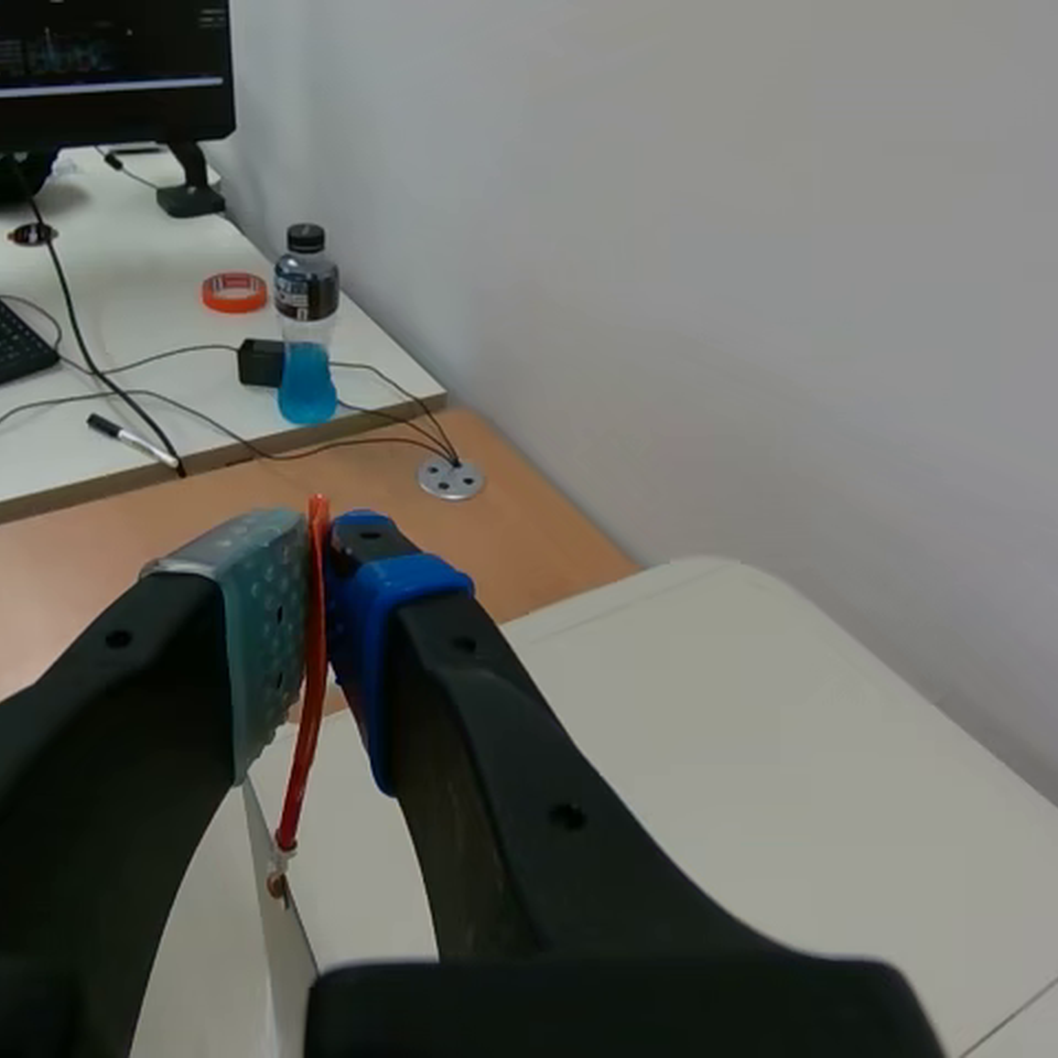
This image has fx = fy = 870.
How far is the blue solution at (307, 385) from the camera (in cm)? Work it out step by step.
Physical span ≈ 9.3 cm
Edge pixels: (307, 342), (307, 424)
Span in pixels = 424 - 342 = 82 px
Depth = focal length * physical span / span in pixels = 870 * 9.3 / 82 = 98.7 cm
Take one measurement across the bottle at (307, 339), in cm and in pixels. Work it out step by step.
Physical span ≈ 22.3 cm
Edge pixels: (307, 225), (307, 424)
Span in pixels = 424 - 225 = 199 px
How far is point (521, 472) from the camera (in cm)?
96.8
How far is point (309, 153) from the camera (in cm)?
123.7
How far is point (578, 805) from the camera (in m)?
0.067
